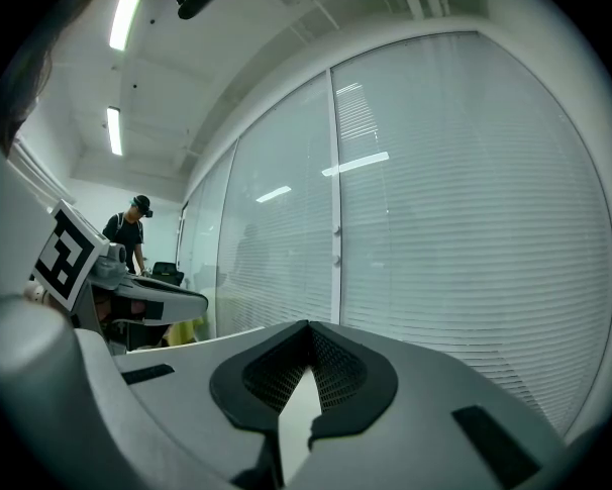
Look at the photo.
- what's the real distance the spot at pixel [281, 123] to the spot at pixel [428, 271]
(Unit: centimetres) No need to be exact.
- approx 114 centimetres
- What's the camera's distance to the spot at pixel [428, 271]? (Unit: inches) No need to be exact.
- Estimated at 13 inches.
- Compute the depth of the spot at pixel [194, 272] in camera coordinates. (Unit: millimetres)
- 1568 millimetres.
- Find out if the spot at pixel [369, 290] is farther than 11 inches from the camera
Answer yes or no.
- yes
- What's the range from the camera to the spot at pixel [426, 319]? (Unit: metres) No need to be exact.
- 0.31 metres or so.
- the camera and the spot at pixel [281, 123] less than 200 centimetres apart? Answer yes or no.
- yes
